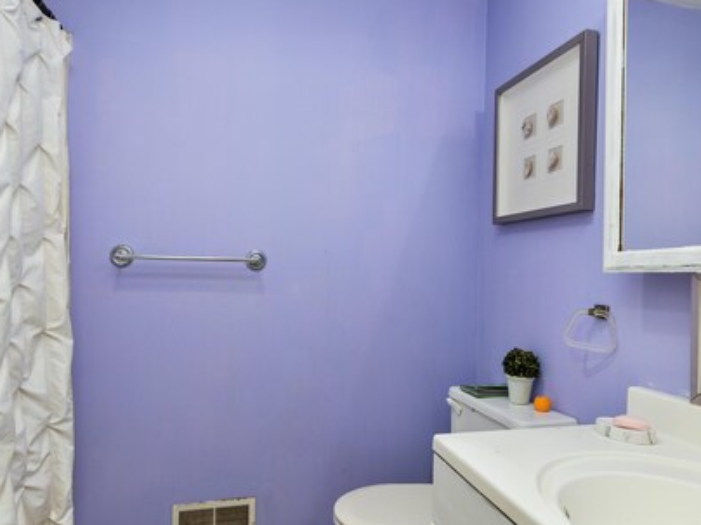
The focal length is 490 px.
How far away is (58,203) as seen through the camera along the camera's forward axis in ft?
4.58

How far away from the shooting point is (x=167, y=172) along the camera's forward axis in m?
1.62

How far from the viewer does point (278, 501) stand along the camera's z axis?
1.68 metres

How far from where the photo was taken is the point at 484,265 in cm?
179

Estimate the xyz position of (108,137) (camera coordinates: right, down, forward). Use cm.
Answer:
(-76, -39, 158)

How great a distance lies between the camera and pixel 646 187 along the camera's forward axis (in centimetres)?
104

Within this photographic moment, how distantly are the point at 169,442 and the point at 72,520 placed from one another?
320mm

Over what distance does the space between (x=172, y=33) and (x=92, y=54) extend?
25cm

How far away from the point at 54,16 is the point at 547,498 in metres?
1.78

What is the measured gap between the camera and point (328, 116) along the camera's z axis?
5.67 ft

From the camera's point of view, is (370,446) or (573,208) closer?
(573,208)

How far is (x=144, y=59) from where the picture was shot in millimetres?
1604

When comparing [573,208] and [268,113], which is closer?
[573,208]

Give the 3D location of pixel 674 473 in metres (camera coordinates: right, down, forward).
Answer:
(0.56, 0.36, 0.81)

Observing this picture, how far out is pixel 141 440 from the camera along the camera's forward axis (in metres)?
1.59

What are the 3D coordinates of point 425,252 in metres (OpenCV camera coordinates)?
(0.28, -0.04, 1.80)

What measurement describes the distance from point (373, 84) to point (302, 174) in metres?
0.42

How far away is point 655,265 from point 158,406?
57.5 inches

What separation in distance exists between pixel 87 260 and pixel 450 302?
123 cm

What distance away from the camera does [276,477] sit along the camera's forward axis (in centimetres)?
168

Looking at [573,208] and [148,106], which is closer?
[573,208]
